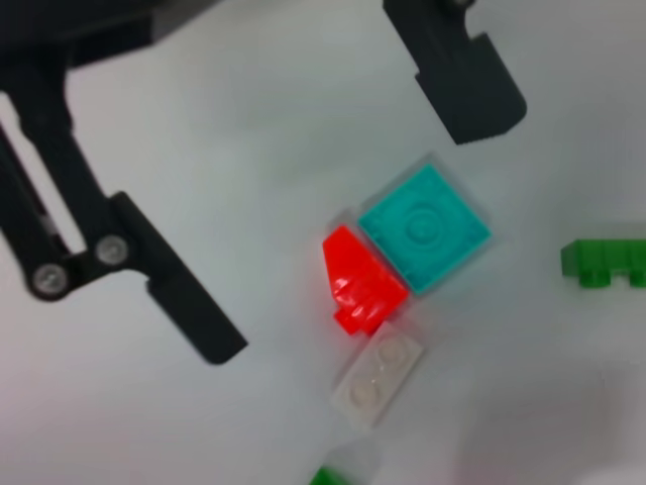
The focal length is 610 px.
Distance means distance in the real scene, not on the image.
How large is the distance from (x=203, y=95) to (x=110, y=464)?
134mm

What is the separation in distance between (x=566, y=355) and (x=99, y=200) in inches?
6.23

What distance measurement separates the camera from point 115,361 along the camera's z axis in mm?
214

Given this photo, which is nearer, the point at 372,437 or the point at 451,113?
the point at 451,113

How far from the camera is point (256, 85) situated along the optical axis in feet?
0.748

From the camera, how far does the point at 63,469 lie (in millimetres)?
209

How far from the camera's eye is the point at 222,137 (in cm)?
22.5

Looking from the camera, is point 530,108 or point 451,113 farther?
point 530,108

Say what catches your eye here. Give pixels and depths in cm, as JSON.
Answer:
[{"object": "red block", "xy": [362, 286], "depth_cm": 19.7}, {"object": "teal block", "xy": [424, 227], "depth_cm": 20.4}, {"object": "white block", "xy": [379, 375], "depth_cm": 19.6}]

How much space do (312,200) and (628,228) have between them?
0.354 feet

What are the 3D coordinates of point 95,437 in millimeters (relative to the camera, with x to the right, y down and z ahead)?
(-79, 65, 210)

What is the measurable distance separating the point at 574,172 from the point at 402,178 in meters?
0.059

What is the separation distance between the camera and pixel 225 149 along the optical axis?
225mm

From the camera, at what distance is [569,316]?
20.5cm

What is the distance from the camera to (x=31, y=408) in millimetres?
213

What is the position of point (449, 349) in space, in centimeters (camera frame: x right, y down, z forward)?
(4.0, 3.5, 20.6)

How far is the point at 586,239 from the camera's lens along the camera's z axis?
19.6 centimetres
